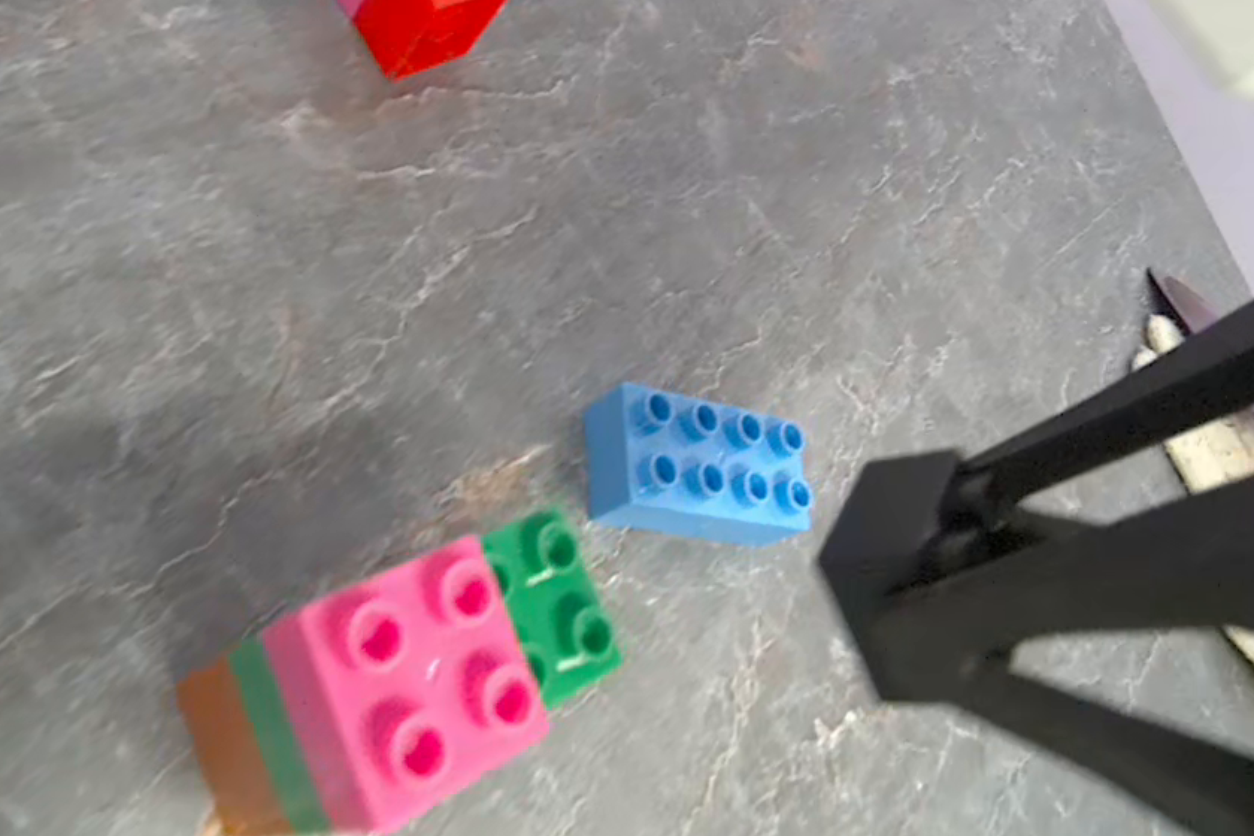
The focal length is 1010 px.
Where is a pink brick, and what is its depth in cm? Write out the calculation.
Pixel: (403, 669)
Edges: (299, 739), (520, 645)
Apparent span = sqrt((520 - 299)^2 + (739 - 645)^2) = 240 px
Real span ≈ 3.5 cm
Distance from the camera = focal length * real span / apparent span = 1010 * 3.5 / 240 = 14.7 cm
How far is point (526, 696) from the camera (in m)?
0.15
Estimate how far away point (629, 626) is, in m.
0.27
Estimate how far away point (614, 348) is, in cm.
29.7
